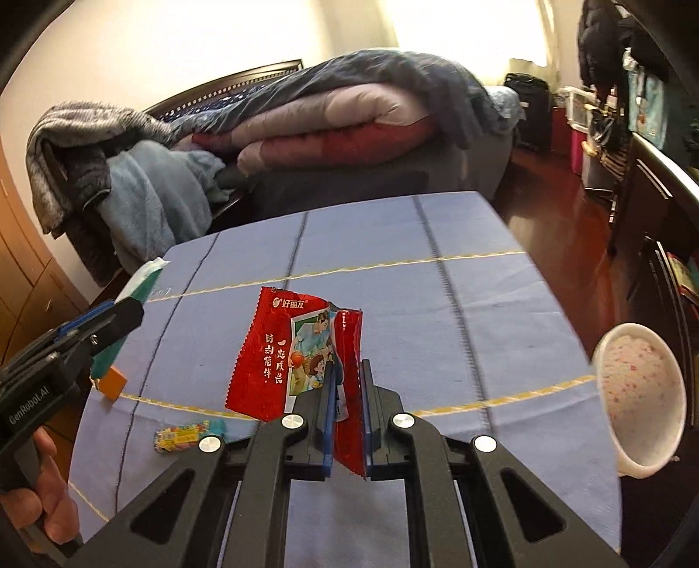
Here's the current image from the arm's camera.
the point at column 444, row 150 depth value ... 43.0cm
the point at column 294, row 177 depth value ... 60.0cm
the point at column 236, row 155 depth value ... 72.0cm
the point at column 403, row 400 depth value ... 17.6cm
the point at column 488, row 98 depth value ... 54.0cm
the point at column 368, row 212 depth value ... 36.1cm
